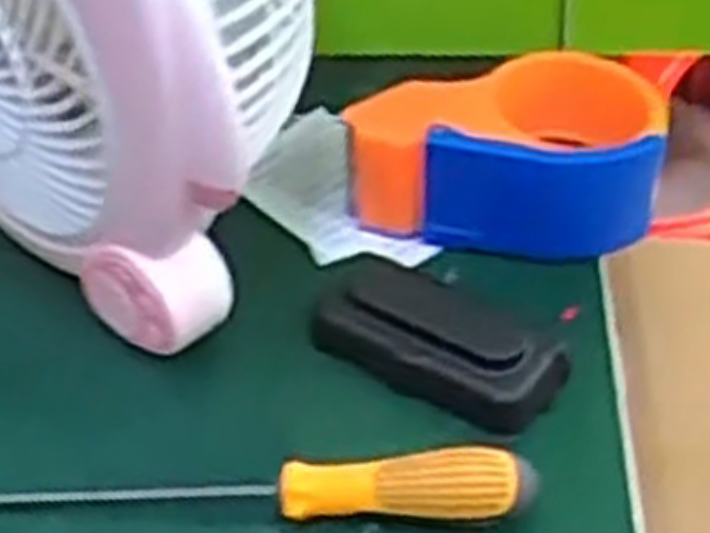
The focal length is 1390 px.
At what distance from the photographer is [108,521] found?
1.758ft

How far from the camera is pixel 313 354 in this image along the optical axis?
0.594m

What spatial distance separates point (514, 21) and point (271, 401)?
270mm

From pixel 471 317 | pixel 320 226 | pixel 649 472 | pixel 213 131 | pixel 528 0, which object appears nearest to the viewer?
pixel 213 131

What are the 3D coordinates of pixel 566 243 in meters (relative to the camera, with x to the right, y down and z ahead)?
(0.094, -0.010, 0.615)

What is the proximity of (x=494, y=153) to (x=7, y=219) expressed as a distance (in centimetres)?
22.0

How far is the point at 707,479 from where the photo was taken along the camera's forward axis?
3.680 feet

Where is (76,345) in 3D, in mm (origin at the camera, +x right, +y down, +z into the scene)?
(-121, 35, 611)

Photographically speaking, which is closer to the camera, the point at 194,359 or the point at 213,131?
the point at 213,131

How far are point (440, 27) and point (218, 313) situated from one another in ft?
0.806

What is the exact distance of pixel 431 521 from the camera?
0.523 m

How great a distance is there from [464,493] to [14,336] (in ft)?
0.760

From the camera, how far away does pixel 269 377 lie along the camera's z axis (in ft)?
1.952

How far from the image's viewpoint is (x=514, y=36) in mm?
763

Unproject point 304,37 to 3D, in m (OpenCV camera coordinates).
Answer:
(-0.020, -0.091, 0.568)

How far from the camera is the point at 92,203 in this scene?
57.2 centimetres

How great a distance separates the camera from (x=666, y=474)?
1.115 meters

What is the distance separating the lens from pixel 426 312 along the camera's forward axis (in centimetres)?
57.9

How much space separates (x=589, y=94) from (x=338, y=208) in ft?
0.412

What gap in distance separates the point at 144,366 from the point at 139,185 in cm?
8.6

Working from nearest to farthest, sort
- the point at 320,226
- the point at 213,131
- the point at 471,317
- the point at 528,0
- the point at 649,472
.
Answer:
the point at 213,131 < the point at 471,317 < the point at 320,226 < the point at 528,0 < the point at 649,472

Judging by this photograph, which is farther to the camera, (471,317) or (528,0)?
(528,0)

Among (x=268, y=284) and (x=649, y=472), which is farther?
(x=649, y=472)
